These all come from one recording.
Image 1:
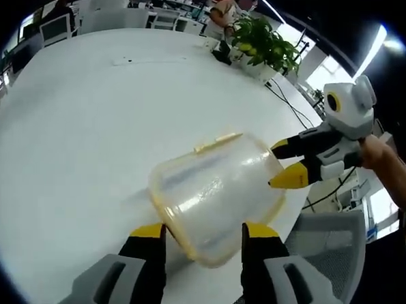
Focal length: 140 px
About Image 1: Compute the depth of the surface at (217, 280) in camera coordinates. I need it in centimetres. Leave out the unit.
13.6
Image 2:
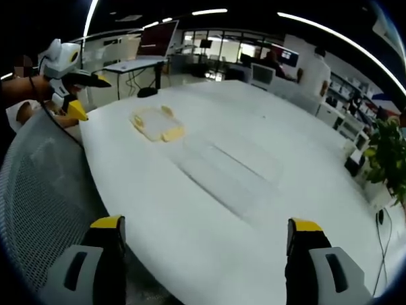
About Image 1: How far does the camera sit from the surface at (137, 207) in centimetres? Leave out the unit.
15.6
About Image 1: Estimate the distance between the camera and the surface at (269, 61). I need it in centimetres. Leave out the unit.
54.5
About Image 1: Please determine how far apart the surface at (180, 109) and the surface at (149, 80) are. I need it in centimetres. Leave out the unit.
12.1
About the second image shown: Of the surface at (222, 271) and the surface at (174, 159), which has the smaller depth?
surface at (222, 271)
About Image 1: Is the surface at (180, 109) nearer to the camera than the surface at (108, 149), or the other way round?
surface at (108, 149)
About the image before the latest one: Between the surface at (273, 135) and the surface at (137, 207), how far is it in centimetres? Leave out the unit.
38.7
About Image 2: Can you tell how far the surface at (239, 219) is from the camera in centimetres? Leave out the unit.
20.8
